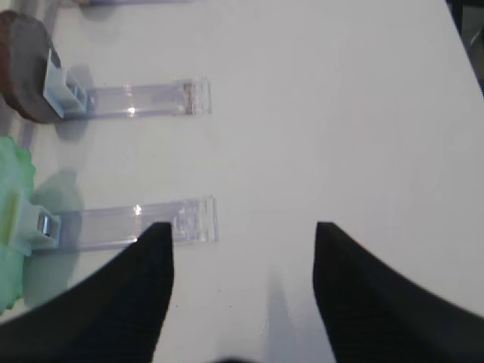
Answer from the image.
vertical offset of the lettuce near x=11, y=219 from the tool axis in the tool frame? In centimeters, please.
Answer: down: 6.3 centimeters
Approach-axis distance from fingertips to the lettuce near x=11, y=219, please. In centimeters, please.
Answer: 13.2 centimeters
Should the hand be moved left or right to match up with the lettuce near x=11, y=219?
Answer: left
